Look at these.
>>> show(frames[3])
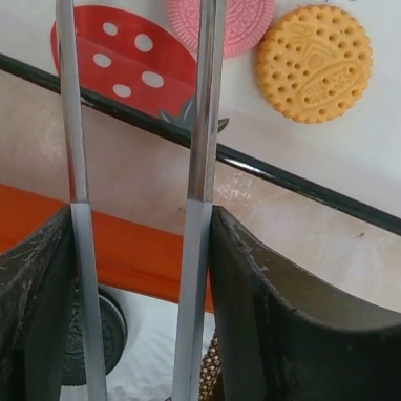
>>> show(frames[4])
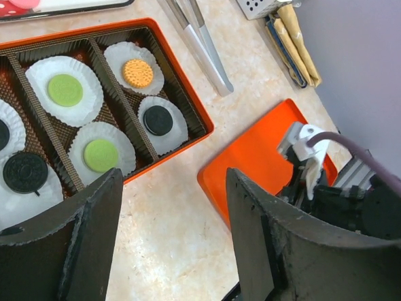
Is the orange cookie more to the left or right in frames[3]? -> right
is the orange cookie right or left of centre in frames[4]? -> left
